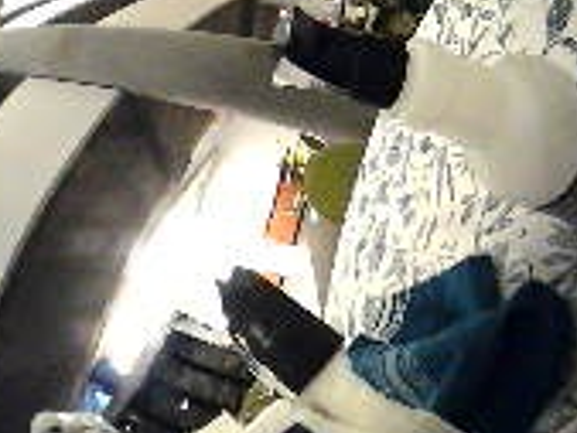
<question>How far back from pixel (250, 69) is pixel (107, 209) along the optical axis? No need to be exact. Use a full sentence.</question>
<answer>In this image, pixel (107, 209) is behind pixel (250, 69) by roughly 0.5 m.</answer>
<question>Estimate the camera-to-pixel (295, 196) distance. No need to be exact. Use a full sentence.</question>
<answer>The camera sees pixel (295, 196) at a depth of 5.4 m.</answer>
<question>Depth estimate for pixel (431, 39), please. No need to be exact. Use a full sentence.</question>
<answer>Pixel (431, 39) has a depth from the camera of 0.4 m.</answer>
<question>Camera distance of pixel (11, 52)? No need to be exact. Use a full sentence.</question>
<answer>From where the picture was taken, pixel (11, 52) is about 1.3 m away.</answer>
